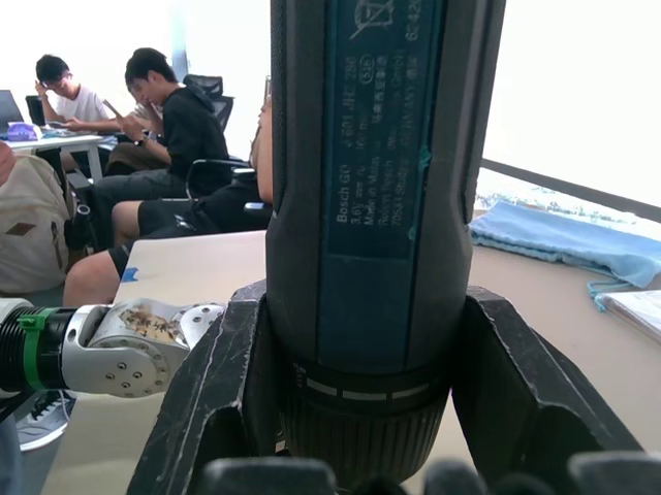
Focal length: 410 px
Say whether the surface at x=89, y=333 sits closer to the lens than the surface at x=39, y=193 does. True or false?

True.

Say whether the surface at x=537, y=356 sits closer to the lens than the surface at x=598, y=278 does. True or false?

True.

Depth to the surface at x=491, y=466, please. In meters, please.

Around 0.067 m.

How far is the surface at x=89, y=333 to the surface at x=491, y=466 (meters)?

Around 0.286 m.

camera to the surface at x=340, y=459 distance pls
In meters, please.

Around 0.080 m.

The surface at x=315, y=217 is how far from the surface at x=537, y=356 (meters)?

Around 0.040 m.

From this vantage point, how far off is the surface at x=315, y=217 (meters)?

Around 0.064 m.

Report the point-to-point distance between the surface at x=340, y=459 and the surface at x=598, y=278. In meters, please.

Around 0.597 m.

